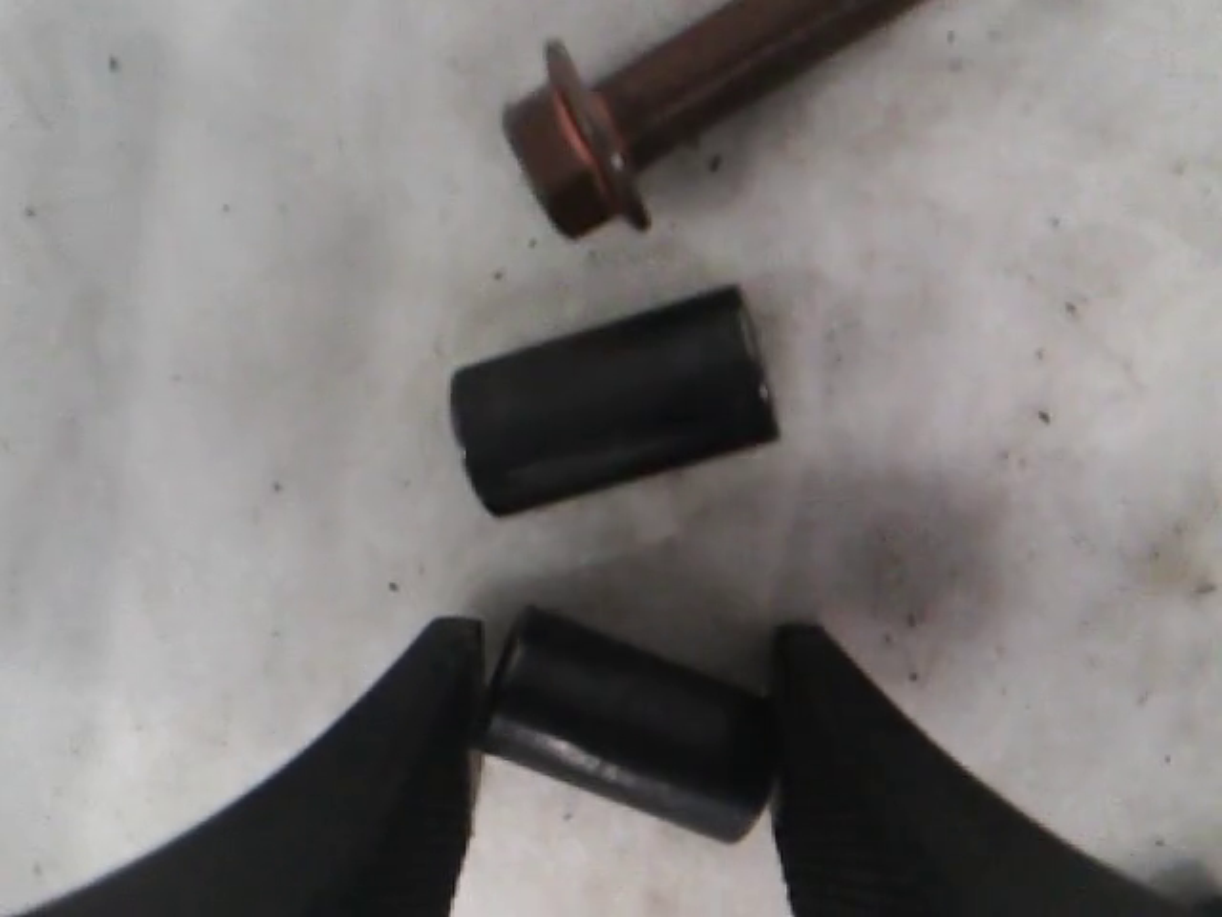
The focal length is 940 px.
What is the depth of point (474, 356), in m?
0.113
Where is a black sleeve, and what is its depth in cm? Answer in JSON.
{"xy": [631, 726], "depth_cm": 10.6}
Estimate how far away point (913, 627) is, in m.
0.119
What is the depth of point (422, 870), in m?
0.084
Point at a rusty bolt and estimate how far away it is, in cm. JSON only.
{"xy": [575, 138], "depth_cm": 9.1}
